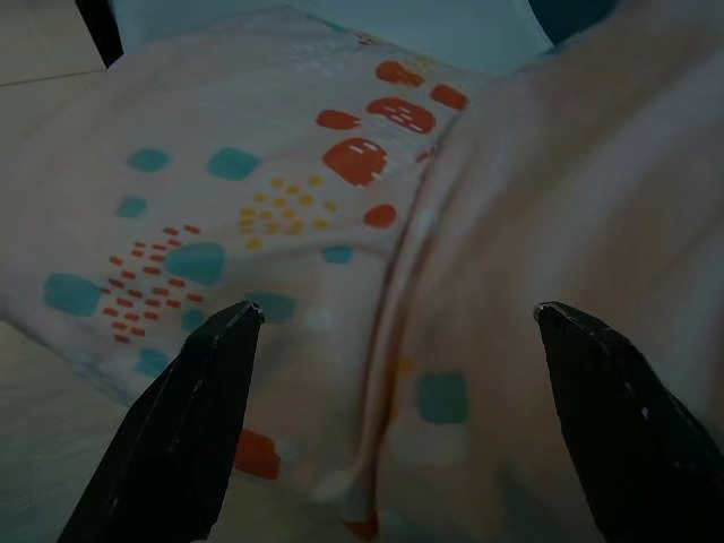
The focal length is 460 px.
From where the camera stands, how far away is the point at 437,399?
0.19m

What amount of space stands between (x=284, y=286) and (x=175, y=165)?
3.50 inches

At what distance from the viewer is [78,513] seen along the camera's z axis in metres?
0.06

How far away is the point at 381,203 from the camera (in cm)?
24.6

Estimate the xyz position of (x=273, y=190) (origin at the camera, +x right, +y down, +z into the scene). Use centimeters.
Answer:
(-4.7, -4.1, 23.5)

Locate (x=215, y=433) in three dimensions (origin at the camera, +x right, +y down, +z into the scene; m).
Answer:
(-0.027, 0.029, 0.082)

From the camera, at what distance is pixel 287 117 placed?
0.873ft

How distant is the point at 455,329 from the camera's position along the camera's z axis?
0.19m

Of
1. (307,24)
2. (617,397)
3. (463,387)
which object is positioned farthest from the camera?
(307,24)

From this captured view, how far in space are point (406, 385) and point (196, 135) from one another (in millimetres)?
171

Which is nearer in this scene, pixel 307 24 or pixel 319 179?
pixel 319 179

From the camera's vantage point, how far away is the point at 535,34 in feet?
1.57

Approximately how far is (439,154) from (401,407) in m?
0.15

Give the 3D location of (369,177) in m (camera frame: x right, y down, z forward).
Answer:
(0.002, -0.051, 0.253)

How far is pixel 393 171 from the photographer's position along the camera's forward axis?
10.19 inches

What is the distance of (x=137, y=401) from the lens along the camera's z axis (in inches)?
2.98

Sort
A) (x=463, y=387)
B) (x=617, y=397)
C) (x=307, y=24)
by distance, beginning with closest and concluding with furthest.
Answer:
(x=617, y=397) → (x=463, y=387) → (x=307, y=24)

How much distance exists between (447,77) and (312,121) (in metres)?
0.12

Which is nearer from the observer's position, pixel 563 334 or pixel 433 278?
pixel 563 334

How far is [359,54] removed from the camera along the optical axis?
32.3 centimetres

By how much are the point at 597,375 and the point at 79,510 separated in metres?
0.09

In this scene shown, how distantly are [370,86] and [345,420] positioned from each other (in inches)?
8.30

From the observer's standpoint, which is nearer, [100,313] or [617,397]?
[617,397]
